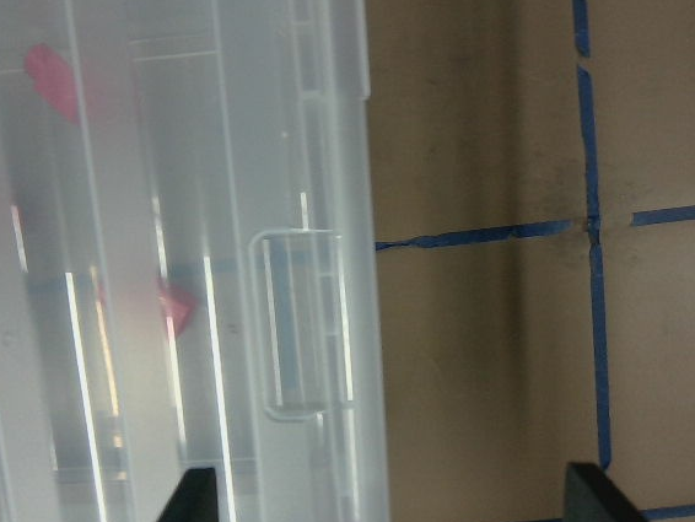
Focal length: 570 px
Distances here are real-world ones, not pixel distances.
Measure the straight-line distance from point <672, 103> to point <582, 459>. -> roughly 28.0 cm
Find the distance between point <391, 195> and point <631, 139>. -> roughly 18.1 cm
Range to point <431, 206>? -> roughly 42.6 cm
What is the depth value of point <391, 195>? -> roughly 42.6 cm
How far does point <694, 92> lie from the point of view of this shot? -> roughly 41.1 cm
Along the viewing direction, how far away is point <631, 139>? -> roughly 41.7 cm
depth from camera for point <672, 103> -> roughly 41.3 cm
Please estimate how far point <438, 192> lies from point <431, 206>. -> roughly 1.2 cm
